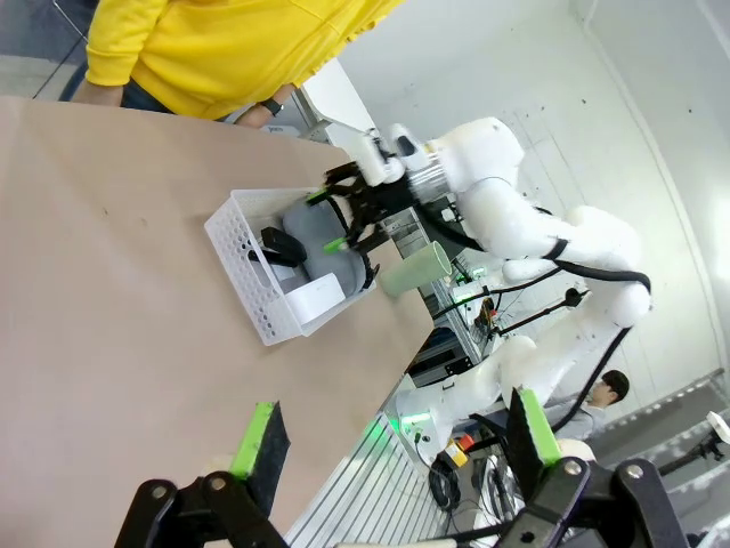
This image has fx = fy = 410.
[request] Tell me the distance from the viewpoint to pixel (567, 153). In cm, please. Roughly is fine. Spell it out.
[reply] Two hundred fifty-five centimetres
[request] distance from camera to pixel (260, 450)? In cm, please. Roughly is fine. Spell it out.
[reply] Eleven centimetres
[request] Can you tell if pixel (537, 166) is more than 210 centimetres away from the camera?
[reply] Yes
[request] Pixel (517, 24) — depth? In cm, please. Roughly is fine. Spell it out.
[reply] Two hundred forty-two centimetres
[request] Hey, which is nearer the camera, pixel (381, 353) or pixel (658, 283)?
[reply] Pixel (381, 353)
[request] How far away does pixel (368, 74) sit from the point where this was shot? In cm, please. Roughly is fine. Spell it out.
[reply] Two hundred fifty-eight centimetres
